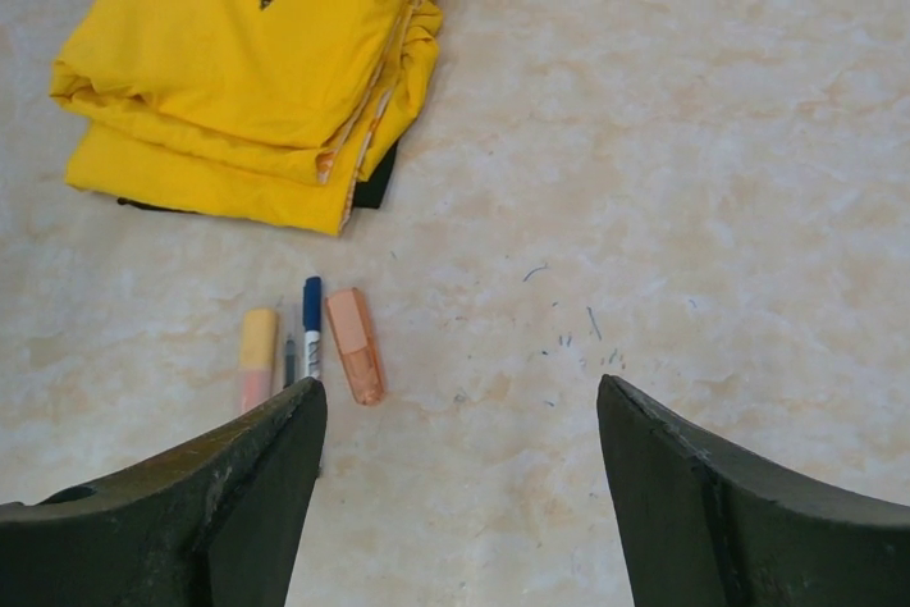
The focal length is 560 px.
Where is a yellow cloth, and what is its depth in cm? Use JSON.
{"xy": [251, 103], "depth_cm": 43.1}
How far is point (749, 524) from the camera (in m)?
0.069
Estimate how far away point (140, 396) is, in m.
0.396
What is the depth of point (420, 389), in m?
0.370
